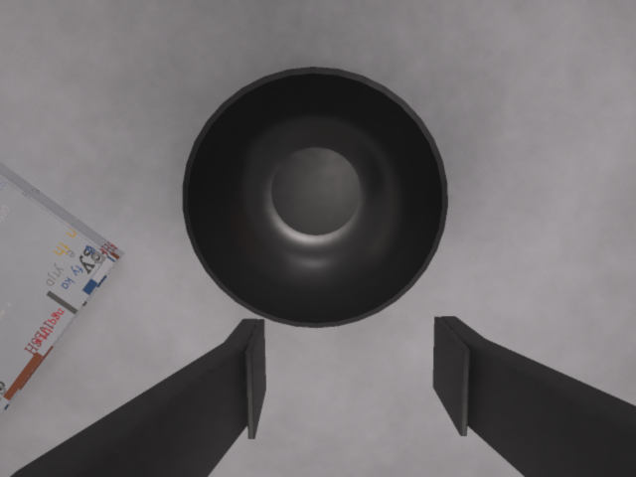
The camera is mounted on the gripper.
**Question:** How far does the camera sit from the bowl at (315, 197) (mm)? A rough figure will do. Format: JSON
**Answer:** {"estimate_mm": 284}

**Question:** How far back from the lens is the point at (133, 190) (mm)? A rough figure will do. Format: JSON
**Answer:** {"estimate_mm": 288}

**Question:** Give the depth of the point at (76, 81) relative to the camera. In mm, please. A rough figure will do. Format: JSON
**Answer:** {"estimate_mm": 270}

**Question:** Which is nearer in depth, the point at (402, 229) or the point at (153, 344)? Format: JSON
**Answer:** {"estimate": "point at (402, 229)"}

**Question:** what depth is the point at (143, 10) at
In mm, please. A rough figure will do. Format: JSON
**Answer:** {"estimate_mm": 259}

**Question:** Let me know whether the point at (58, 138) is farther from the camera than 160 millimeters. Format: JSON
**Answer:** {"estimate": true}

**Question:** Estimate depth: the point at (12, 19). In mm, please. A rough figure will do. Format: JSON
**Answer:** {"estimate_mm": 261}

